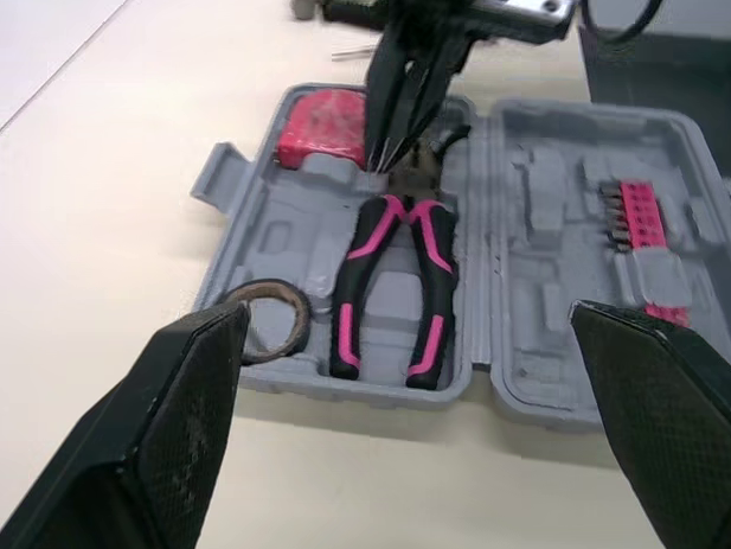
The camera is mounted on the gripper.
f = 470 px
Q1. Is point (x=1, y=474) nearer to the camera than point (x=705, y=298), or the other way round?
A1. point (x=1, y=474)

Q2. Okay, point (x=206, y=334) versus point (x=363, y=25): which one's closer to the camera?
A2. point (x=206, y=334)

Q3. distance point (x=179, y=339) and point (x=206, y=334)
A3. about 0.5 cm

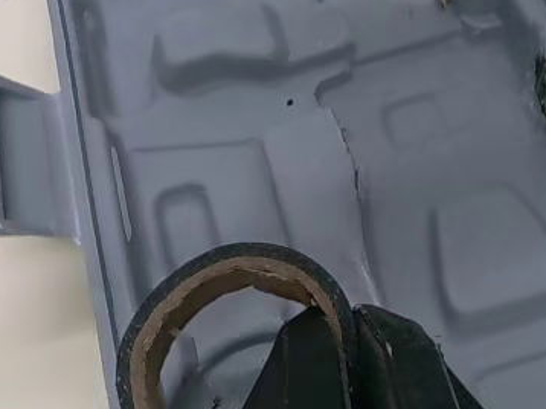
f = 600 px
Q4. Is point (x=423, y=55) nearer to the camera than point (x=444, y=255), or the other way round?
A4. point (x=444, y=255)

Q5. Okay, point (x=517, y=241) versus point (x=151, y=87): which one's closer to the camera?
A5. point (x=517, y=241)

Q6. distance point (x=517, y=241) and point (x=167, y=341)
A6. about 7.8 cm

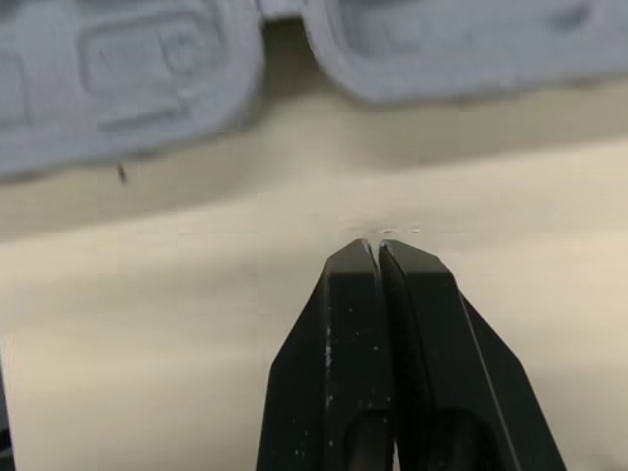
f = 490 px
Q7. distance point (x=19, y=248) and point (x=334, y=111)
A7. about 7.3 cm

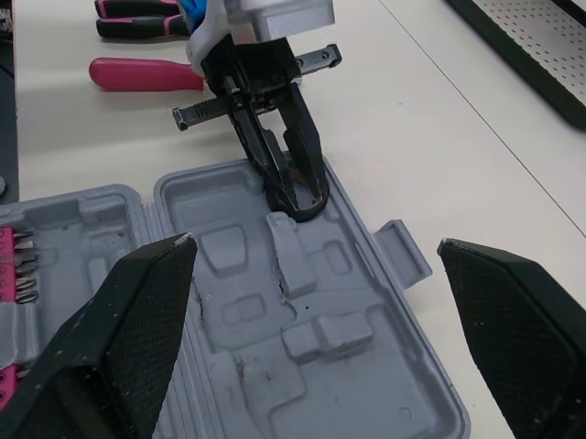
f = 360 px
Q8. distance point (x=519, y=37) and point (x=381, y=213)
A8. about 30.3 cm

